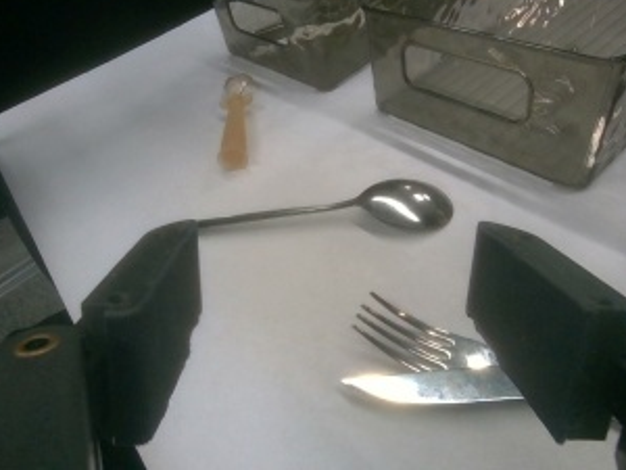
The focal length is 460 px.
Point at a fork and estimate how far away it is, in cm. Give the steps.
Position in the image: (424, 347)
Edge pixels: (357, 315), (475, 369)
Size in the image = √((475 - 357)² + (369 - 315)²) = 130 px
True size ≈ 5.5 cm
Distance = focal length · true size / size in the image = 460 · 5.5 / 130 = 19.5 cm
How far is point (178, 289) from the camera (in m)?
0.086
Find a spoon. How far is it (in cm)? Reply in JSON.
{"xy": [410, 203], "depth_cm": 25.5}
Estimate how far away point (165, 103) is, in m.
0.412
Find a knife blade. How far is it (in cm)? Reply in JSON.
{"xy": [451, 385], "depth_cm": 18.2}
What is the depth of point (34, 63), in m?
1.067
